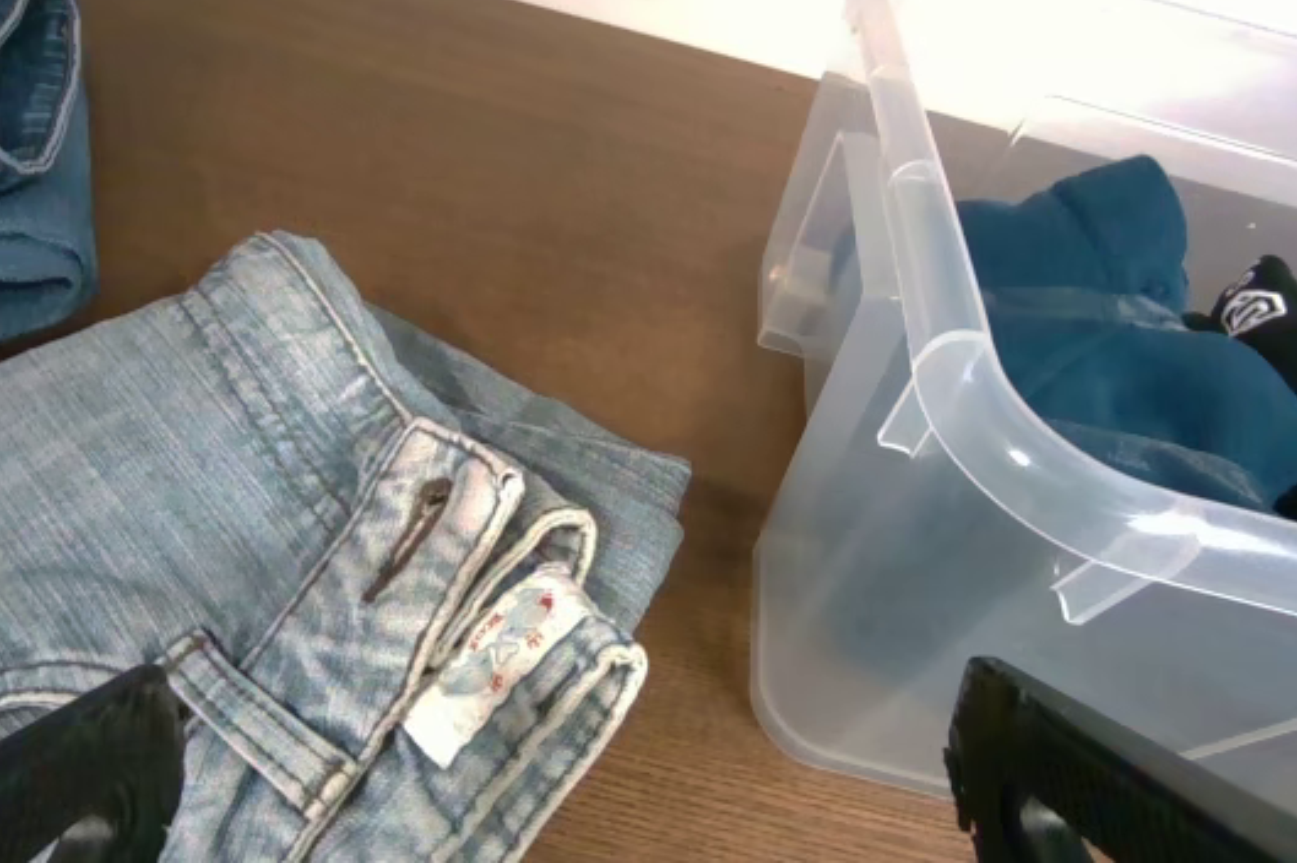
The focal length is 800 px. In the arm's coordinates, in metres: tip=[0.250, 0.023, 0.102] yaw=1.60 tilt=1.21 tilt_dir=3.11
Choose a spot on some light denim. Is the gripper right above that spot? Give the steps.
Light denim: pixel (133, 506)
Going straight down, the gripper lands: below the picture
Gap right in the picture ≈ -0.092 m
Gap up in the picture ≈ 0.074 m
Picture right, in the arm's axes = (cos(yaw), sin(yaw)) = (cos(1.60), sin(1.60)) = (-0.029, 1.000)
Picture up, in the arm's axes = (-sin(yaw), cos(yaw)) = (-1.000, -0.029)
Move = gap right * picture right + gap up * picture up = -0.092 * (-0.029, 1.000) + 0.074 * (-1.000, -0.029) = (-0.071, -0.094) m
Goal = tip + move = (0.250, 0.023) + (-0.071, -0.094) = (0.179, -0.071) m
Distance to move = sqrt((-0.071)^2 + (-0.094)^2) = 0.118 m
Lined up (within 0.02 m)? 0.118 >= 0.02, so no
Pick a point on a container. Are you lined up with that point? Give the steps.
Container: pixel (959, 543)
Going straight down, the gripper lands: below the picture
Gap right in the picture ≈ 0.077 m
Gap up in the picture ≈ 0.045 m
Picture right, in the arm's axes = (cos(yaw), sin(yaw)) = (cos(1.60), sin(1.60)) = (-0.029, 1.000)
Picture up, in the arm's axes = (-sin(yaw), cos(yaw)) = (-1.000, -0.029)
Move = gap right * picture right + gap up * picture up = 0.077 * (-0.029, 1.000) + 0.045 * (-1.000, -0.029) = (-0.047, 0.076) m
Goal = tip + move = (0.250, 0.023) + (-0.047, 0.076) = (0.203, 0.099) m
Distance to move = sqrt((-0.047)^2 + 0.076^2) = 0.089 m
Lined up (within 0.02 m)? 0.089 >= 0.02, so no
